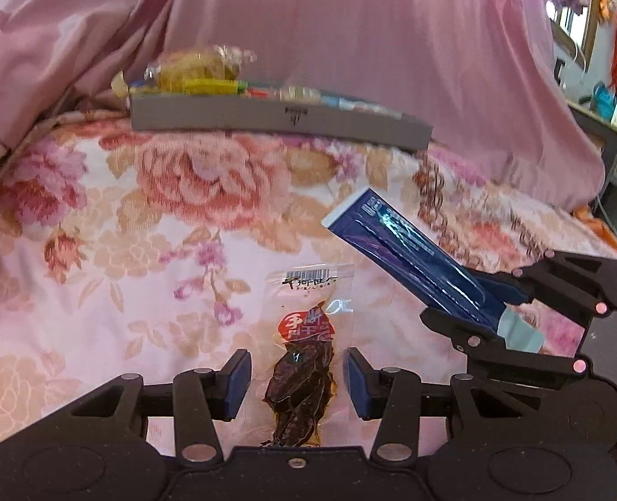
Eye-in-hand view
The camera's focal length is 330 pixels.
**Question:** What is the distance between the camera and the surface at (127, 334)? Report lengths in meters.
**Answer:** The depth is 0.18 meters.

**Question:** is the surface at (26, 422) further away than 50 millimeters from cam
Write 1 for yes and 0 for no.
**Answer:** 1

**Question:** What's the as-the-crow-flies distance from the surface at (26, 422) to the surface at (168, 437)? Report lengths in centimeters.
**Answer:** Roughly 8 centimeters.

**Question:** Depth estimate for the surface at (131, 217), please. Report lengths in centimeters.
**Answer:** That's 26 centimeters.

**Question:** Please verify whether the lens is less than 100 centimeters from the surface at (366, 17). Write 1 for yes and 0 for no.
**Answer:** 1

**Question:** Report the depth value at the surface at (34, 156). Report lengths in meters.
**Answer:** It's roughly 0.23 meters from the lens.

